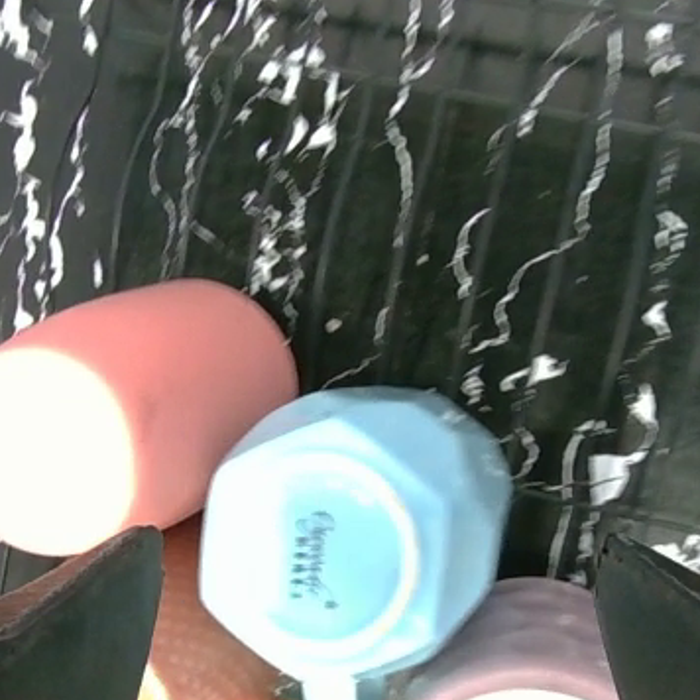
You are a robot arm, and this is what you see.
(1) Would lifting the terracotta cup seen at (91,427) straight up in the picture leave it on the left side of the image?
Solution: yes
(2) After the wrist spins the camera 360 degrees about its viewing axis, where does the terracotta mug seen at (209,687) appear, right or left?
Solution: left
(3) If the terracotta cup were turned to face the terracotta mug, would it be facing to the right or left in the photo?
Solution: right
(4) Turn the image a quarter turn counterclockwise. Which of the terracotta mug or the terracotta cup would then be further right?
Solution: the terracotta mug
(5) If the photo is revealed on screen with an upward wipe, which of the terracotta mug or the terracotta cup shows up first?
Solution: the terracotta mug
